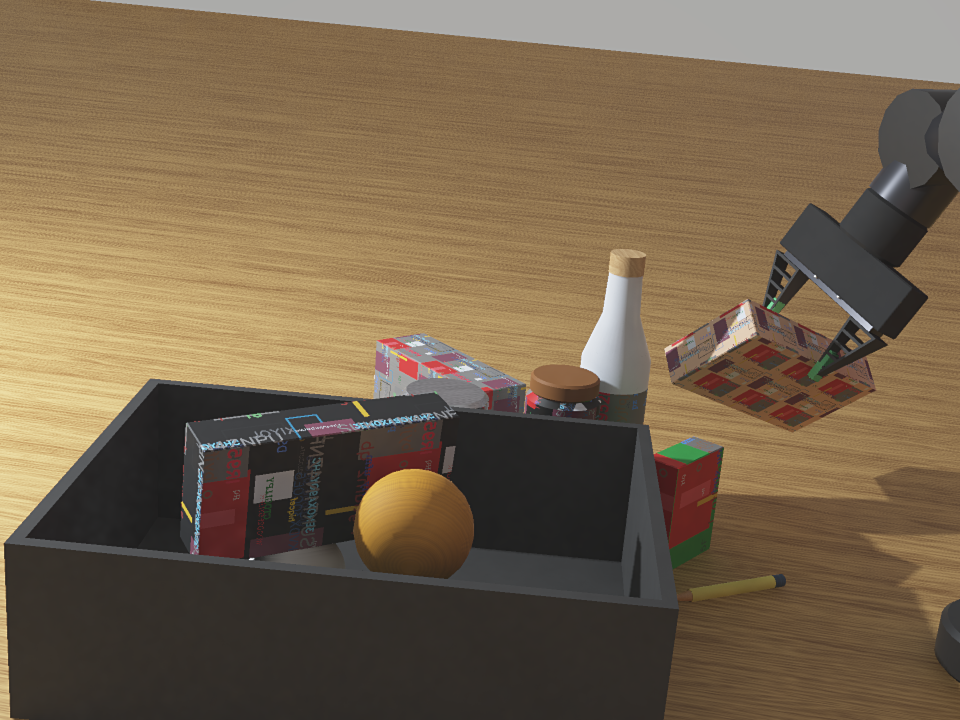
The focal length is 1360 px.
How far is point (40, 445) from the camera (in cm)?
124.5
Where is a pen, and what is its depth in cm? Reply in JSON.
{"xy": [732, 588], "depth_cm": 106.6}
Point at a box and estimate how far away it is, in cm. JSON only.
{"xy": [303, 471], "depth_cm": 90.7}
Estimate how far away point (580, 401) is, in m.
1.107
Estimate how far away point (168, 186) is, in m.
2.337
